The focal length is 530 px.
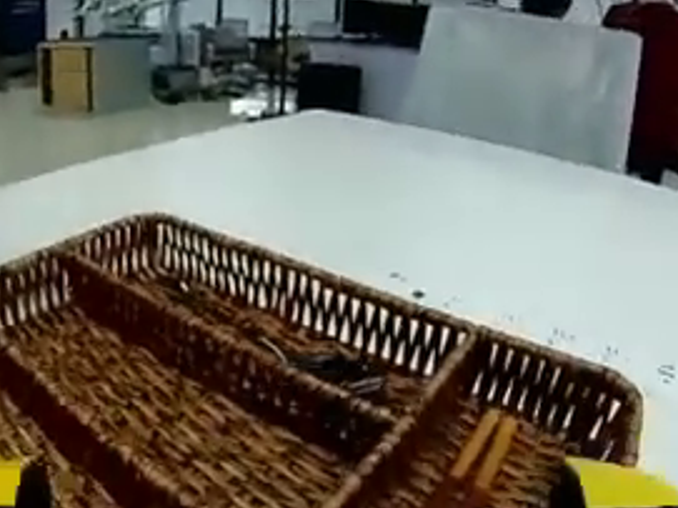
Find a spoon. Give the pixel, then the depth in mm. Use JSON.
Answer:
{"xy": [336, 366], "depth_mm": 303}

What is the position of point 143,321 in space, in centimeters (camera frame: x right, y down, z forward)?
(-11.5, 4.0, 29.7)

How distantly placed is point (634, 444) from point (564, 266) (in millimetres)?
322

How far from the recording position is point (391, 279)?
450 mm

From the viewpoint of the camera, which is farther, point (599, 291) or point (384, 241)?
point (384, 241)

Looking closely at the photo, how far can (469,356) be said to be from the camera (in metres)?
0.267

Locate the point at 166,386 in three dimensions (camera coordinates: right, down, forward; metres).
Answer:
(-0.096, 0.075, 0.281)

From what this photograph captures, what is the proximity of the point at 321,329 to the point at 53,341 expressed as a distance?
6.87 inches

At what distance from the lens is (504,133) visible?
0.986 meters

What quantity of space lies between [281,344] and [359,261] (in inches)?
6.51

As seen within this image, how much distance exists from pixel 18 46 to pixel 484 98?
238.46 inches

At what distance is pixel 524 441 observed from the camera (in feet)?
0.847

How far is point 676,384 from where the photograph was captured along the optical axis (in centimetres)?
33.1

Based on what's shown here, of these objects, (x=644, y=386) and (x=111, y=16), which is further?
(x=111, y=16)

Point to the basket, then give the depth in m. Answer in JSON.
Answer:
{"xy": [561, 391], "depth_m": 0.257}

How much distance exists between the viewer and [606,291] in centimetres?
45.9

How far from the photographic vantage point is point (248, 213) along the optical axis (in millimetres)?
553

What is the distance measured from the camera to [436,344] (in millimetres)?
293

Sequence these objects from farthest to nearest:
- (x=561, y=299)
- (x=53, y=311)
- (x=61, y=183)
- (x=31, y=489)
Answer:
(x=61, y=183) → (x=561, y=299) → (x=53, y=311) → (x=31, y=489)
